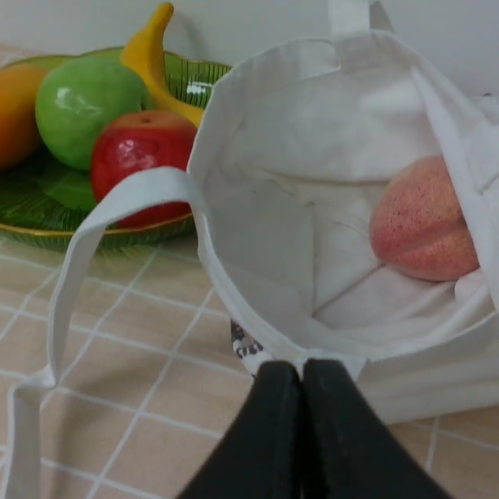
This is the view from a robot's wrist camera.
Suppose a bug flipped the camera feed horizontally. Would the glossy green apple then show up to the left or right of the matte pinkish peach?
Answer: right
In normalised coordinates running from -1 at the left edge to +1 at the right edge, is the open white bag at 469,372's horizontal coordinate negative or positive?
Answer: positive
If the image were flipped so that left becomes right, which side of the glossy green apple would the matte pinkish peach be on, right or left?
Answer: left
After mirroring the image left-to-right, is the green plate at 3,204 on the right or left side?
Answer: right
